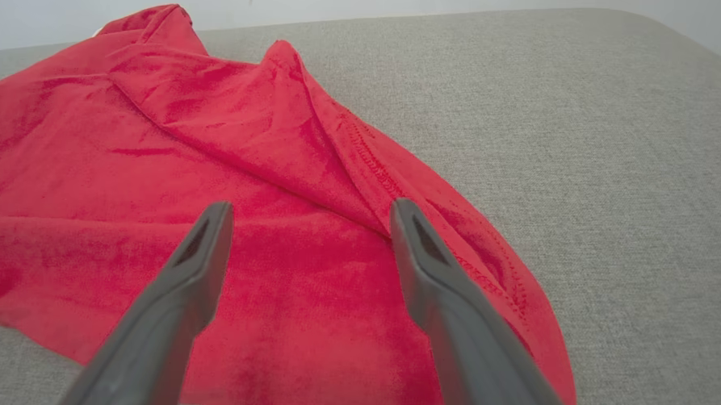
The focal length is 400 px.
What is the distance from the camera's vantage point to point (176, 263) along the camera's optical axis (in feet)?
0.28

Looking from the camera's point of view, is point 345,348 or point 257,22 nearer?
point 345,348

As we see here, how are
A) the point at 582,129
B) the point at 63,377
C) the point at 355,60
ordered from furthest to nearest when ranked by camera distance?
the point at 355,60 > the point at 582,129 > the point at 63,377

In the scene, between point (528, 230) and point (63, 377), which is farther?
point (528, 230)

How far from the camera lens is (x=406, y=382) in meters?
0.15

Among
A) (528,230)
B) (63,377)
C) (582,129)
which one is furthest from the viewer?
(582,129)

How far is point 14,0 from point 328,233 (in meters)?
0.73

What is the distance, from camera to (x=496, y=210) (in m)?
0.21

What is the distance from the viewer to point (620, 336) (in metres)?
0.16

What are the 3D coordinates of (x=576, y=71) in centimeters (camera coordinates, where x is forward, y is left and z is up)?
(31.2, -16.4, 10.0)

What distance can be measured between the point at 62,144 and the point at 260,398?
0.662ft

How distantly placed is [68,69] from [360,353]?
27.9 centimetres

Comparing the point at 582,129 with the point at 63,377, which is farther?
the point at 582,129

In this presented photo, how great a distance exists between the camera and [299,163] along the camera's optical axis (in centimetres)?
20.8

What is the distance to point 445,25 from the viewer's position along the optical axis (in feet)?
1.30

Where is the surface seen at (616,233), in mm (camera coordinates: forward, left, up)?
(196, -121, -15)

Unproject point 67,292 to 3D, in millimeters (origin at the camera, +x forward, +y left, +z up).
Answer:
(170, 135, -42)

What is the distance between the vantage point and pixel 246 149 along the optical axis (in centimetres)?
21.5

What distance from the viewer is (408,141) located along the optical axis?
0.24 meters

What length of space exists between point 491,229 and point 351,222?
0.07m

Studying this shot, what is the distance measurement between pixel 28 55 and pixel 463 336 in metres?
0.51

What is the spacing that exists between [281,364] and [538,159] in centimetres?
17.6

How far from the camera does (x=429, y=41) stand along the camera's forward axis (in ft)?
1.19
